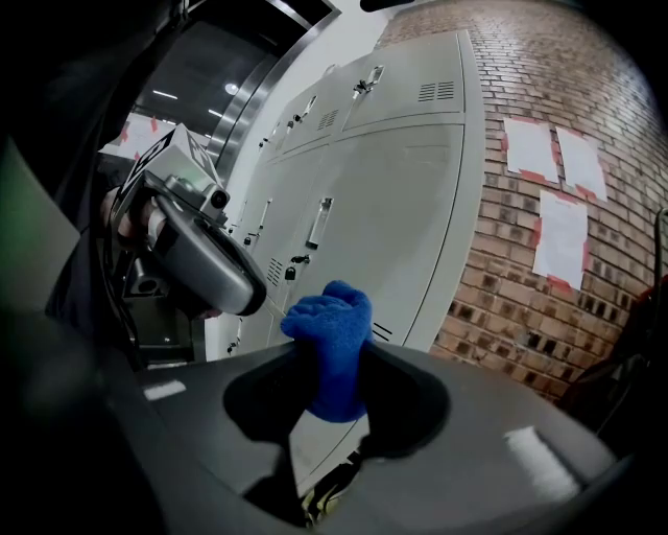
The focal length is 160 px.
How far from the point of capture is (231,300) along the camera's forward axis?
82mm

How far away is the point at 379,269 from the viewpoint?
0.214 meters

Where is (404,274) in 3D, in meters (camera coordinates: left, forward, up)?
(-0.088, 0.190, -0.011)

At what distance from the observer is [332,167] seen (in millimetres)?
303

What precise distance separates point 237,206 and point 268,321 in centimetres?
65.5

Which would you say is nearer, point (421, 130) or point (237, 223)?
point (421, 130)

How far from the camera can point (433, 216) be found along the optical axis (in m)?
0.172

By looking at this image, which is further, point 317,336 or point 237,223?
point 237,223

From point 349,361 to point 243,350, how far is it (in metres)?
0.625

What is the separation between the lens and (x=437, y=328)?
155mm

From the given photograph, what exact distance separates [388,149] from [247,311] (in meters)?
0.294

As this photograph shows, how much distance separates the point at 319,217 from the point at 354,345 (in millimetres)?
266

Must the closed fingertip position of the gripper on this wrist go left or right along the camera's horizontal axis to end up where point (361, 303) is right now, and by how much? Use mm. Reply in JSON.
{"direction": "right", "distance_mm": 24}

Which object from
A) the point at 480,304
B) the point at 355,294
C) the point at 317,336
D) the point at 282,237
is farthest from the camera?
the point at 282,237

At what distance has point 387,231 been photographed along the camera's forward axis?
21.1 cm

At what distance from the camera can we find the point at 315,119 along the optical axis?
388 mm

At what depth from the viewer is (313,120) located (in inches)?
15.48

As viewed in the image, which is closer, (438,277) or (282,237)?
(438,277)

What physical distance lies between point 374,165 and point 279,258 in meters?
0.302

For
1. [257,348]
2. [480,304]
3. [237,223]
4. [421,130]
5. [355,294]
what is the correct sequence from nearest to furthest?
1. [355,294]
2. [480,304]
3. [421,130]
4. [257,348]
5. [237,223]

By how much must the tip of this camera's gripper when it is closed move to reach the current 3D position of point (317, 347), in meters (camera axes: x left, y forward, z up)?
(0.003, -0.022, 0.006)

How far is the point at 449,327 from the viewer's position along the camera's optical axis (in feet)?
0.548

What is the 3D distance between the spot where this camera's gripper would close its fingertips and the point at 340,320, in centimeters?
3.0

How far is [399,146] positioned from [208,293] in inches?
11.89

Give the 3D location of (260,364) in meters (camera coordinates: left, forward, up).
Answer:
(0.032, 0.058, -0.043)

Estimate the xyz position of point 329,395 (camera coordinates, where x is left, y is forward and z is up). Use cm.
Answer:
(0.4, 8.1, -8.1)

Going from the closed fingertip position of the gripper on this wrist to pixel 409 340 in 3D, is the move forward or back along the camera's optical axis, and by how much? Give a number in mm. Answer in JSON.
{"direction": "forward", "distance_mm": 67}
